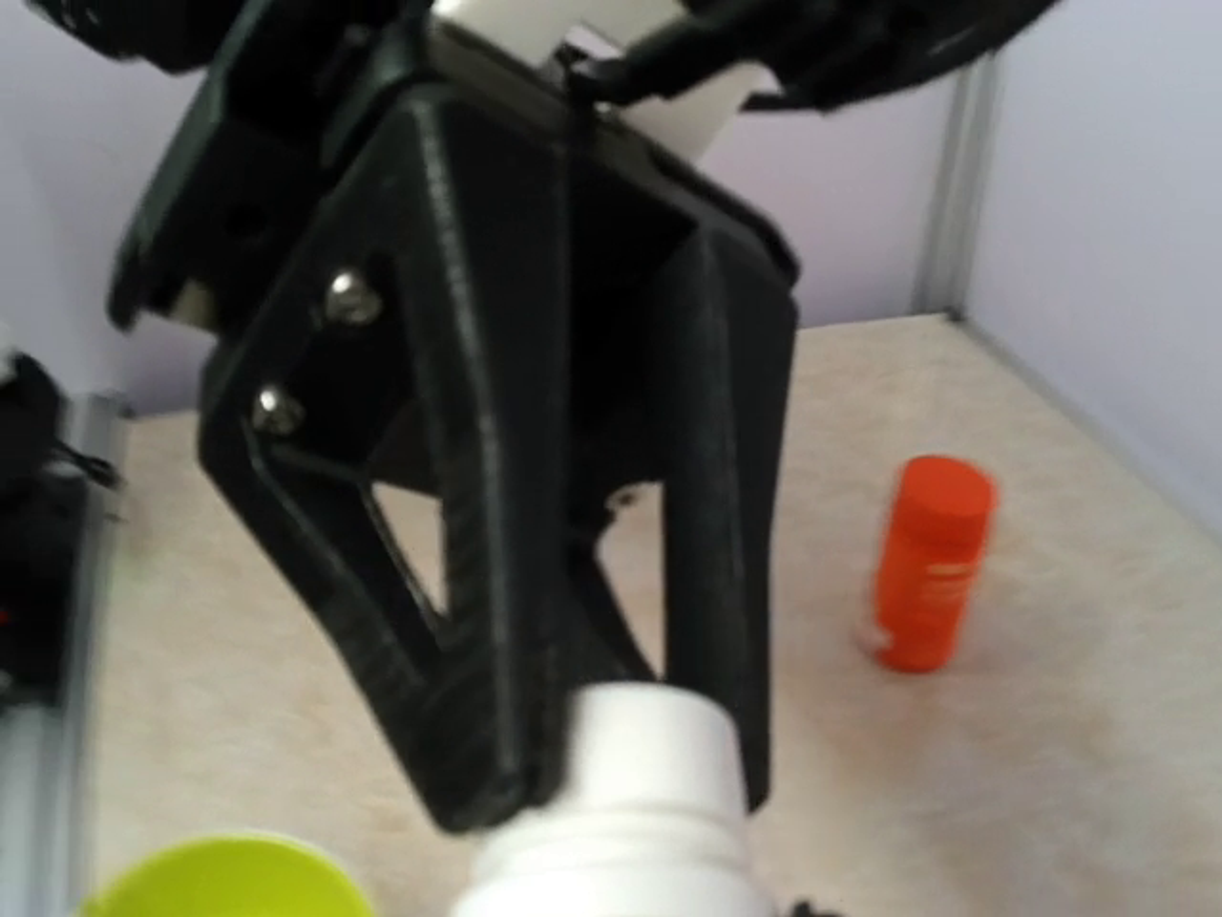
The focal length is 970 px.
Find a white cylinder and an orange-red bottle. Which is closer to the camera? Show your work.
White cylinder: at (642, 831), depth ≈ 8.4 cm
Orange-red bottle: at (944, 497), depth ≈ 45.1 cm
Comparison: 8.4 < 45.1
Closer: white cylinder
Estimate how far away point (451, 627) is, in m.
0.09
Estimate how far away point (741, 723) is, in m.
0.11
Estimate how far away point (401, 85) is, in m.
0.11
